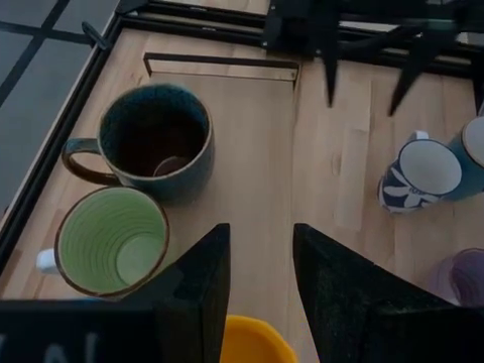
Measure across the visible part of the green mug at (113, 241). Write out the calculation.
Actual size: about 8.5 cm
Endpoints: (80, 290), (147, 194)
Size in pixels = sqrt((147 - 80)^2 + (290 - 194)^2) = 117 px
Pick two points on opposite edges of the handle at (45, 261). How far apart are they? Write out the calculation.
Actual size: about 2.0 cm
Endpoints: (43, 250), (48, 273)
Size in pixels = sqrt((48 - 43)^2 + (273 - 250)^2) = 24 px
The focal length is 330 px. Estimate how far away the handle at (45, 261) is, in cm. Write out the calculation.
Depth = focal length * actual size / size in pixels = 330 * 2.0 / 24 = 27.5 cm
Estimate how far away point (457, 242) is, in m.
0.50
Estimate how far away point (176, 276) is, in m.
0.07
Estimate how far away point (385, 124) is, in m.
0.59
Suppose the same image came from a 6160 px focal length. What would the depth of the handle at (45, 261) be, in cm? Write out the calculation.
Depth = focal length * actual size / size in pixels = 6160 * 2.0 / 24 = 513.3 cm
